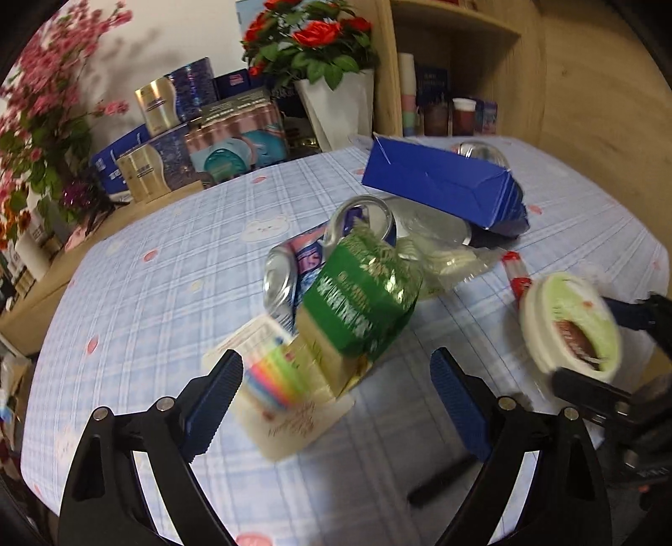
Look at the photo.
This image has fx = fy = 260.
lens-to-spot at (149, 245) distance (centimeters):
34.0
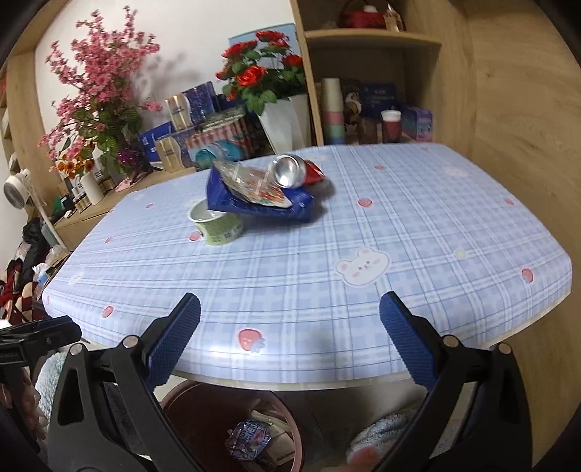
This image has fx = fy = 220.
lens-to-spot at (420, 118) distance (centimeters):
59.6
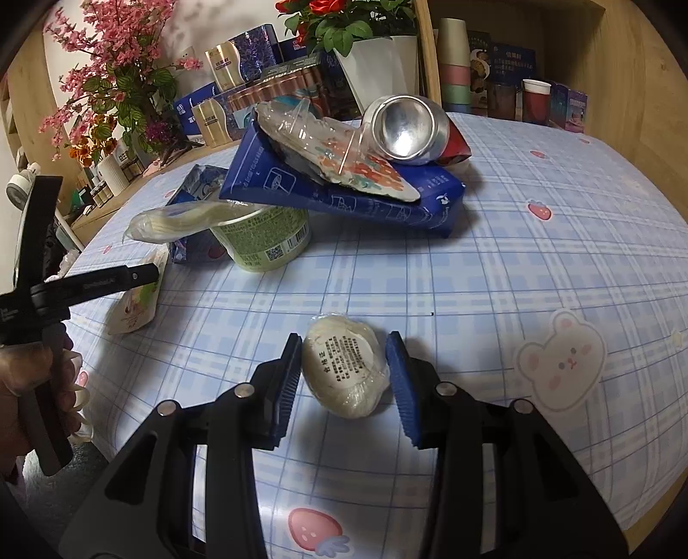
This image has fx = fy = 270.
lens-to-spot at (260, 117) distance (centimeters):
11.3
